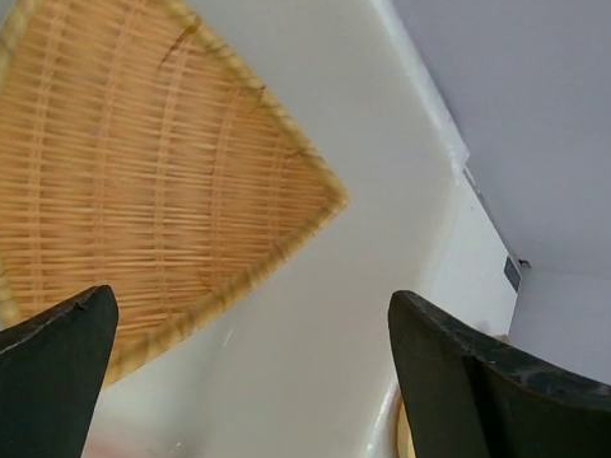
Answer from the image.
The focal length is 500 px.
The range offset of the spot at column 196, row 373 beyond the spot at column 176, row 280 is 6.4 centimetres.
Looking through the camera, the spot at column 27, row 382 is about 9.3 centimetres away.
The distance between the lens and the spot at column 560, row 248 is 92.6 centimetres.
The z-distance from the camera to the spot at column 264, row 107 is 32.1 centimetres.
